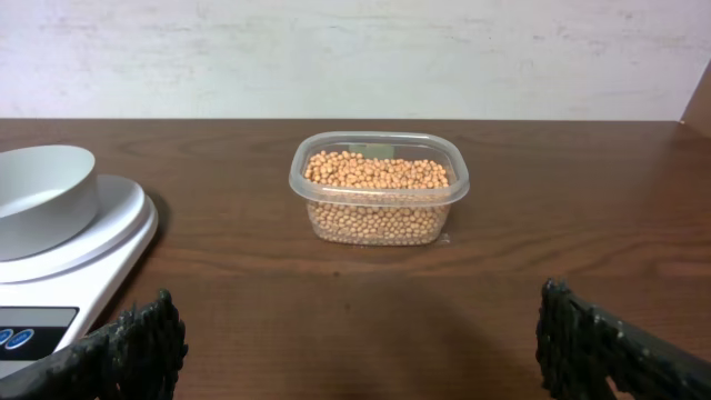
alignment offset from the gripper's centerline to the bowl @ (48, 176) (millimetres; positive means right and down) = [-285, 48]
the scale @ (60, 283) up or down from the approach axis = down
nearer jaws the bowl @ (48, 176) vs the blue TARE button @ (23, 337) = blue TARE button
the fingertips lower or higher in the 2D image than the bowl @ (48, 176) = lower
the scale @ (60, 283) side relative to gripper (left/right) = left
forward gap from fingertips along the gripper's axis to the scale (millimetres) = 151
